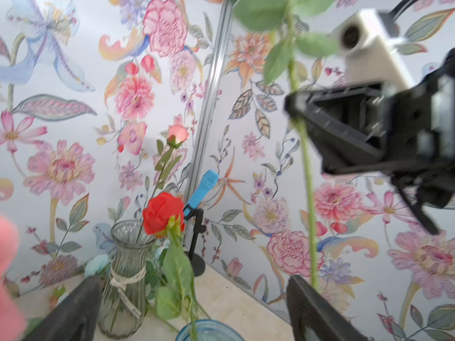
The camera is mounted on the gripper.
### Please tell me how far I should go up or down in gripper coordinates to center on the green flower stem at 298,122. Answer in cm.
3 up

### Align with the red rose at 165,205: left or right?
left

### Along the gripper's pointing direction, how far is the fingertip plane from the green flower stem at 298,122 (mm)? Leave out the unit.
118

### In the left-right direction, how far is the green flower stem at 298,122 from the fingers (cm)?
9 to the right

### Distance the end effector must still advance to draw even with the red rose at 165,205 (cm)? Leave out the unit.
22

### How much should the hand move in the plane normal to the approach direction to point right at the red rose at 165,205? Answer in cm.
5 to the left, 13 down

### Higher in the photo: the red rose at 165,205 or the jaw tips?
the red rose at 165,205

